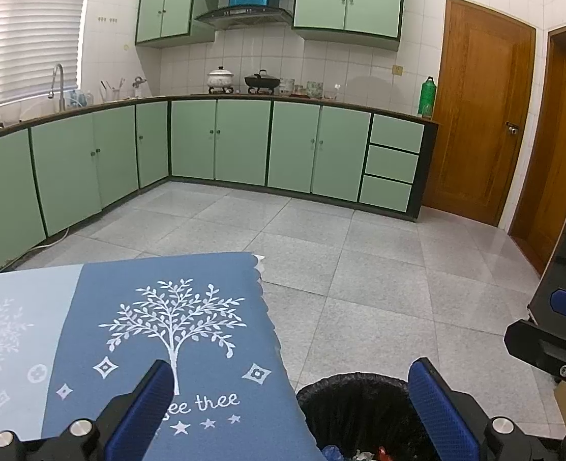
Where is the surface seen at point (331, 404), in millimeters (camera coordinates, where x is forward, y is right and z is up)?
(558, 99, -350)

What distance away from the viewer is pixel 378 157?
6.909 feet

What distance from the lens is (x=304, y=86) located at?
223.9 cm

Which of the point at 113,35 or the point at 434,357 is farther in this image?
the point at 113,35

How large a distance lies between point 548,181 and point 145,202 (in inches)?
129.26

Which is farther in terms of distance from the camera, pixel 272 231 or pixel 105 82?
pixel 105 82

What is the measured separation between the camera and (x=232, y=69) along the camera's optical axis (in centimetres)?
264.7

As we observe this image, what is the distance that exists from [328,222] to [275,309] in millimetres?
963

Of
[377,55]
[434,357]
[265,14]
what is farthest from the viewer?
[377,55]

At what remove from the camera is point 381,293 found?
1362 millimetres

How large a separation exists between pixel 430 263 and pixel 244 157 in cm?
157.9

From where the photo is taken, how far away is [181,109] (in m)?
2.40

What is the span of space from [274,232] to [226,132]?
1.04 m

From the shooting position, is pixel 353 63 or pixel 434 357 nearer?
pixel 434 357

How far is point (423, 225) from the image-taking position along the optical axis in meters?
2.17

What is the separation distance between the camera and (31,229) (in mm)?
1369

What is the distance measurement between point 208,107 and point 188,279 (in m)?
2.18

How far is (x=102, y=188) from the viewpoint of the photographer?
74.85 inches

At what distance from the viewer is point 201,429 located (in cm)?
25.4

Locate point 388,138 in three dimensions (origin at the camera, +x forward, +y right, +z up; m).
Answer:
(2.031, 0.726, 0.657)

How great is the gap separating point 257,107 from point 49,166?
150.4cm

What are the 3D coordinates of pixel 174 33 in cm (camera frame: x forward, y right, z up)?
(221.9, -93.8, 175.8)

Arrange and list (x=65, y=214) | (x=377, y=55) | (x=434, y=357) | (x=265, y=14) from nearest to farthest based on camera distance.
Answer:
(x=434, y=357)
(x=65, y=214)
(x=265, y=14)
(x=377, y=55)
